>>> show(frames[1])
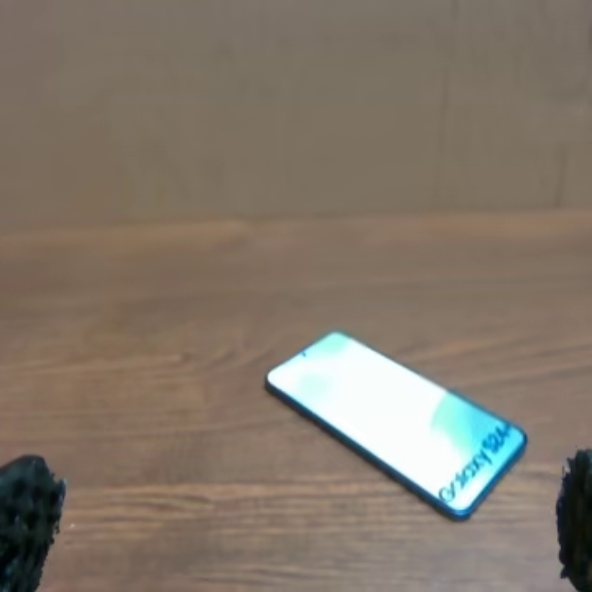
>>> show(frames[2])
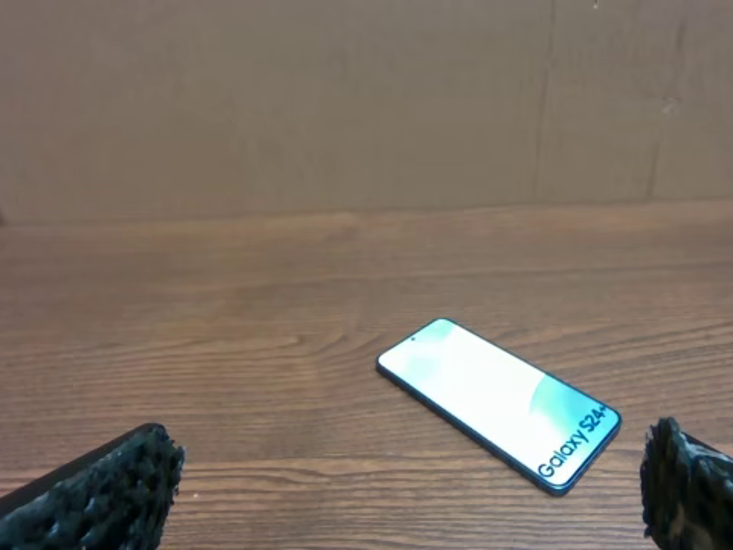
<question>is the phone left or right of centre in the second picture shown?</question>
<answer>right</answer>
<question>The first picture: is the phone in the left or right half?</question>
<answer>right</answer>
